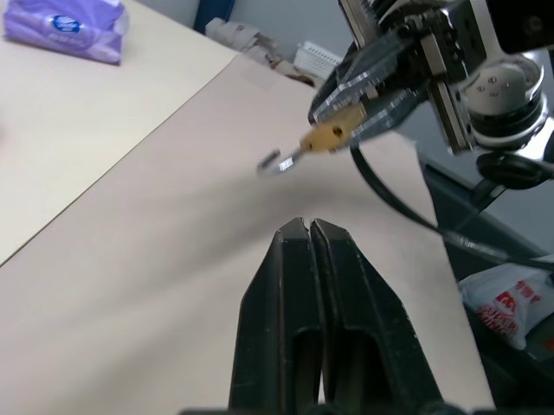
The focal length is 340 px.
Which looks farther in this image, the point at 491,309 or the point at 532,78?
the point at 491,309

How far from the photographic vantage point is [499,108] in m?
0.287

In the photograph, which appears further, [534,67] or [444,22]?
[534,67]

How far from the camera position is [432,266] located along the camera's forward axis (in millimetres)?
365

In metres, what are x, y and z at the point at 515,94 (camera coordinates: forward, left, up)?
(0.274, -0.194, 0.093)

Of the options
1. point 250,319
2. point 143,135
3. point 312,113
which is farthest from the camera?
point 143,135

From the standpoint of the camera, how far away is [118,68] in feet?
1.420

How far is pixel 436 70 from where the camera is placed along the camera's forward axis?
6.45 inches

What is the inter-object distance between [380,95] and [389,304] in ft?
0.373

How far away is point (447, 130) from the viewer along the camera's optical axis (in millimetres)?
183

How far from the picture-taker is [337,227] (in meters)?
0.084

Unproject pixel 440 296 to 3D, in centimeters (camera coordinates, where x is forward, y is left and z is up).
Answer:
(33.1, -15.9, -8.6)

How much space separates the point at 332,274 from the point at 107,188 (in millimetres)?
256

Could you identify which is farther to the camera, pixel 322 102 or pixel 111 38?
pixel 111 38

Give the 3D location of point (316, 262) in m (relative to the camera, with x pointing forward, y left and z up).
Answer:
(0.073, -0.008, -0.012)

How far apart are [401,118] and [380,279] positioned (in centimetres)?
10.7

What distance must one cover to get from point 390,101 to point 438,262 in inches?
11.09

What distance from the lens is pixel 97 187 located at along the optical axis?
0.273 m

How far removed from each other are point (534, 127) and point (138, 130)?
0.375 meters

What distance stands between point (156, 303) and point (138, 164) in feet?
0.484

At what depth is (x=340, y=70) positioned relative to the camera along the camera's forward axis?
0.141m

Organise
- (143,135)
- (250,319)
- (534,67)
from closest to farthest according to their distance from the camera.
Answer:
1. (250,319)
2. (534,67)
3. (143,135)

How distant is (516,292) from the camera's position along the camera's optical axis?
2.813 ft
